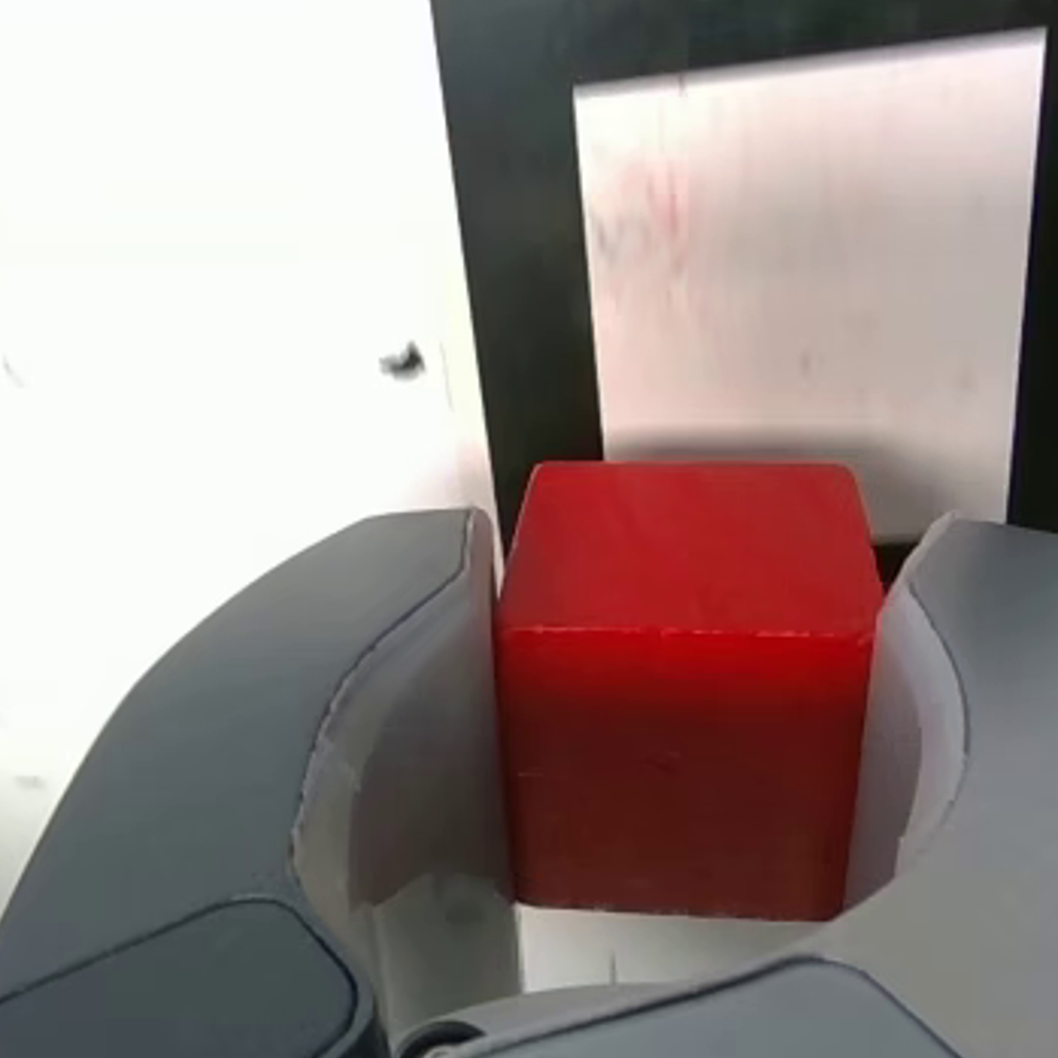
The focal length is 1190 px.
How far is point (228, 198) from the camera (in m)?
0.17
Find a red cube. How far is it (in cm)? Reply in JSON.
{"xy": [689, 683], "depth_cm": 11.7}
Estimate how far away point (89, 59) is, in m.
0.17
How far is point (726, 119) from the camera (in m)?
0.16
